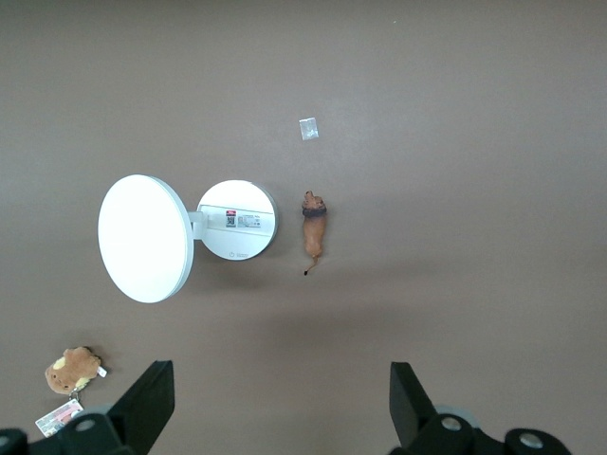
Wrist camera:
How far off is the point at (448, 293) from whoever took this picture? Use a full sentence. The distance between the lens and the point at (448, 293) is 559 millimeters.
Now find how far the point at (330, 300) is from the point at (3, 211). Use a full sentence. The segment joining the point at (3, 211) and the point at (330, 300) has a length of 547 millimeters.
Along the viewing direction, how far away is the point at (417, 209)? Use a full sentence. In camera coordinates, the point at (417, 209) has a depth of 549 millimeters.
